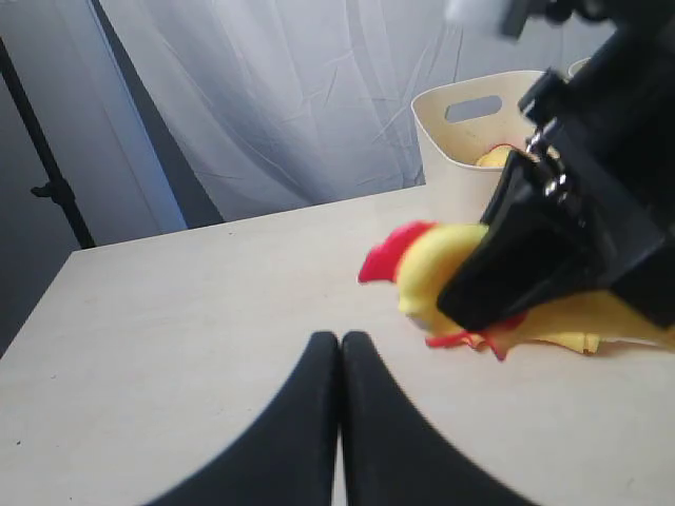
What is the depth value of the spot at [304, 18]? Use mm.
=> 789 mm.
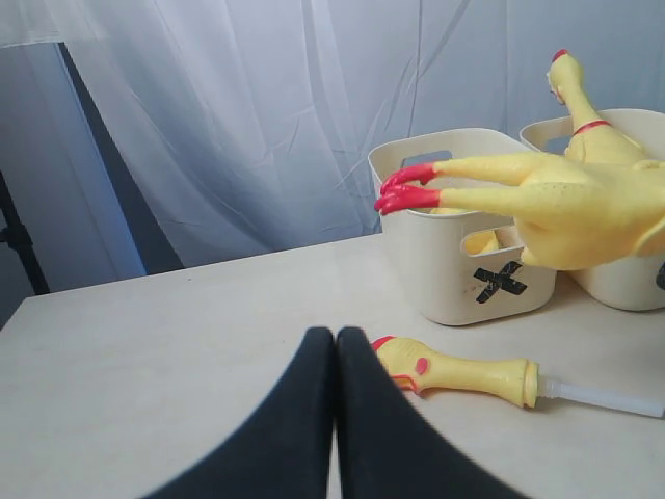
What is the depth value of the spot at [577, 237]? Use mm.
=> 320 mm.
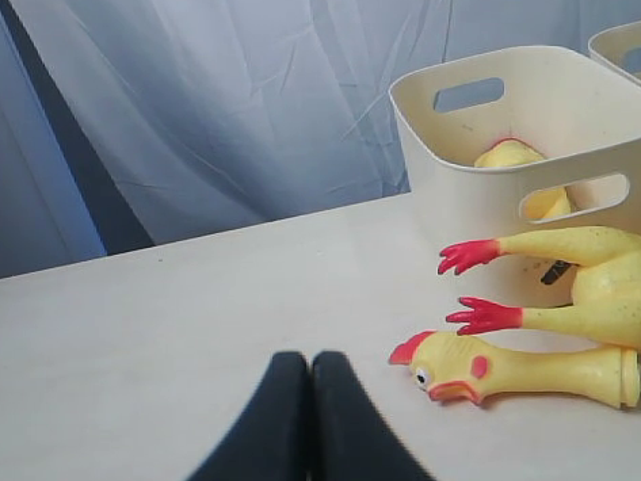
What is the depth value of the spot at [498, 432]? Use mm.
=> 463 mm.
